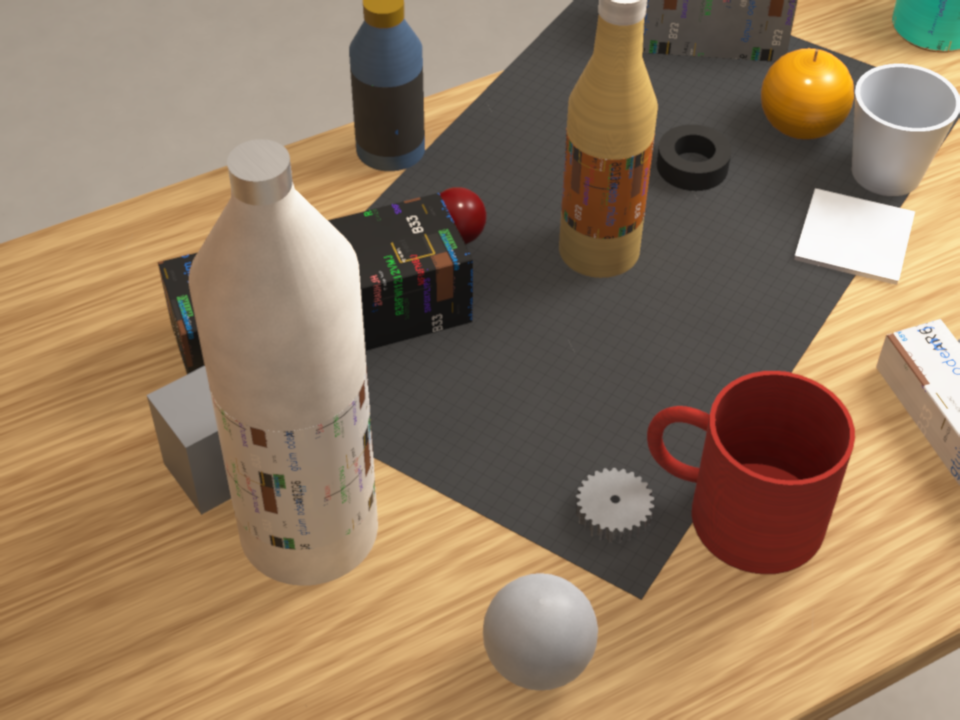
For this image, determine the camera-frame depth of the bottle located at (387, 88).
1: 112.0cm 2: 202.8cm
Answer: 1
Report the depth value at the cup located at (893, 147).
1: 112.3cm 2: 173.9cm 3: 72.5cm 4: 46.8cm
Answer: 1
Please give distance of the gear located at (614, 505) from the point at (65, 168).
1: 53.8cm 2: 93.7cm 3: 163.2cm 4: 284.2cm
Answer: 3
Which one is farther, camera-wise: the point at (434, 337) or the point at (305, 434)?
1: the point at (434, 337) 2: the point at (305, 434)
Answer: 1
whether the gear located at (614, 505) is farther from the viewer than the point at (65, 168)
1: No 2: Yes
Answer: 1
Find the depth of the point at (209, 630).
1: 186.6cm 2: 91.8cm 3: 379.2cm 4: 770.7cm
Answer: 2
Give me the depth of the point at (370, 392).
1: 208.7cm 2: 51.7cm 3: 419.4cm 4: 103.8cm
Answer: 4
